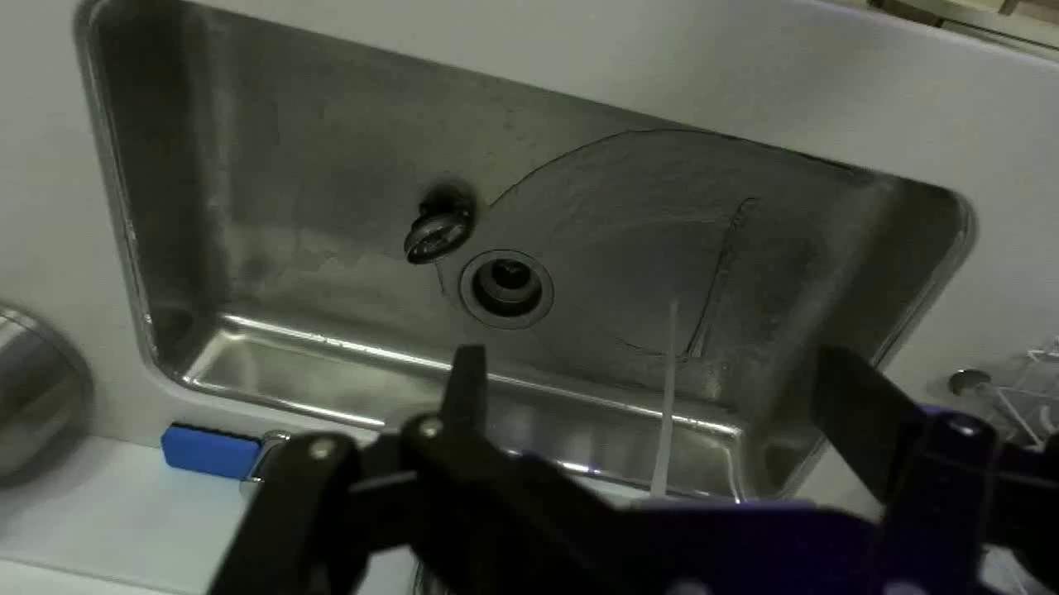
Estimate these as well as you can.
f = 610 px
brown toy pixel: not in view
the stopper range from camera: 66.7 cm
